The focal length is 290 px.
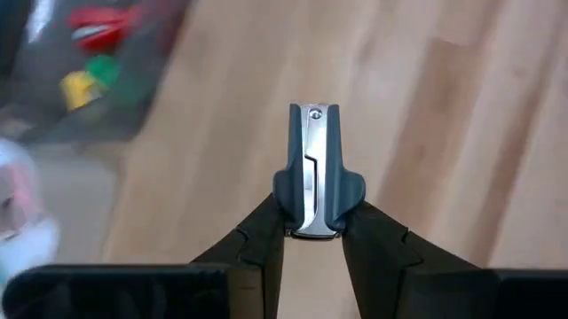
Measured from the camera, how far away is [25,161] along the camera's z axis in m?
0.226

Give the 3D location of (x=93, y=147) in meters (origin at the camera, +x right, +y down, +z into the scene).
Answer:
(-0.152, -0.012, 0.225)

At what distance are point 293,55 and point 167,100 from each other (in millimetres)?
104

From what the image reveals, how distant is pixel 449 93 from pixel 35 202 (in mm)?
328

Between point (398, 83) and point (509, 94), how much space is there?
0.268 feet

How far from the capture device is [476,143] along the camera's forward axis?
0.687 feet

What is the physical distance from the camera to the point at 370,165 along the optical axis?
0.700 ft

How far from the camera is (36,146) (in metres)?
0.226

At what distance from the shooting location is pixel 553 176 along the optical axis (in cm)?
20.5

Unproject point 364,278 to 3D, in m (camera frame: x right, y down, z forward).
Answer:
(0.022, 0.032, 0.079)

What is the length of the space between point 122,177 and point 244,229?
0.626ft

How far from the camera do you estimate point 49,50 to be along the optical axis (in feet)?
0.754

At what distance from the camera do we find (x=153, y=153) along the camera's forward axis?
22.4cm

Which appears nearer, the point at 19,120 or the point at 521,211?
the point at 521,211

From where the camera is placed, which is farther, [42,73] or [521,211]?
[42,73]

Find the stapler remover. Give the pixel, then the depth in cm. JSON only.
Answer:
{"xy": [312, 168], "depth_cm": 9.3}

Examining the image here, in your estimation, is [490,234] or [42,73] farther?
[42,73]

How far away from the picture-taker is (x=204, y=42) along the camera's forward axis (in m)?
0.224
